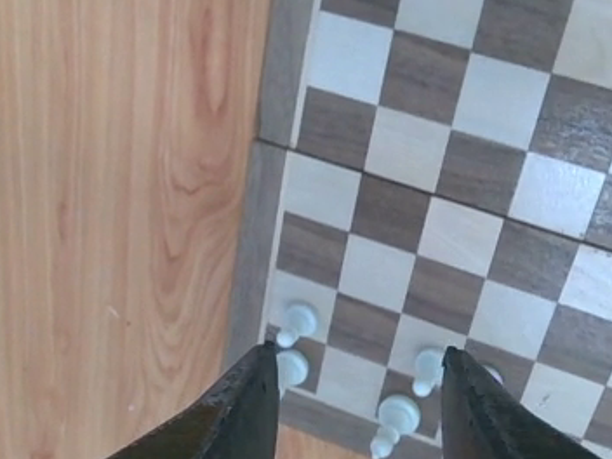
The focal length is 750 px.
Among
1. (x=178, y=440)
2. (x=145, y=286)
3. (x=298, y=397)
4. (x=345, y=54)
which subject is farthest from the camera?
(x=145, y=286)

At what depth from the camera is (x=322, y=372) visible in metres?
0.36

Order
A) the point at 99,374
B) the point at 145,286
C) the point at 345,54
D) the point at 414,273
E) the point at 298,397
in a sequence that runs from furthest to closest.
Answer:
the point at 99,374 → the point at 145,286 → the point at 298,397 → the point at 414,273 → the point at 345,54

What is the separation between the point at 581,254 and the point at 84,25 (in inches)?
9.92

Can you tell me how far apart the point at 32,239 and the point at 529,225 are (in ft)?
0.92

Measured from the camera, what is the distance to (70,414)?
18.74 inches

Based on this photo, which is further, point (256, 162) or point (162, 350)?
point (162, 350)

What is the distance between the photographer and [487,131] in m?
0.29

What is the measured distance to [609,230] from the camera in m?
0.28

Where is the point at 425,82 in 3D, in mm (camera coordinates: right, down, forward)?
(46, -56, 290)

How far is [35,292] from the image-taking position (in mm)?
449

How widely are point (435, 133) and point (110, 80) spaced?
0.17 m

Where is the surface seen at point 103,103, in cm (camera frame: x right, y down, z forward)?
(-9.9, -6.1, 38.3)

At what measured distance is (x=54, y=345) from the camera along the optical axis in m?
0.46

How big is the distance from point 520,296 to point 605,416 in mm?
65

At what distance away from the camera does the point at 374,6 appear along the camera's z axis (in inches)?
11.33

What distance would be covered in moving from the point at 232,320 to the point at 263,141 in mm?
94

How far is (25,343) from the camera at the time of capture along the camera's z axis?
0.47 meters

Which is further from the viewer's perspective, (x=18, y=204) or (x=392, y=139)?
(x=18, y=204)

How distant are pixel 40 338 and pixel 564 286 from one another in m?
0.31

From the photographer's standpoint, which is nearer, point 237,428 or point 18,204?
point 237,428

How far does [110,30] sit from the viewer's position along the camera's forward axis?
1.202ft

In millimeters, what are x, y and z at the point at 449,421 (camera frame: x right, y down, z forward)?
(25, 33, 128)
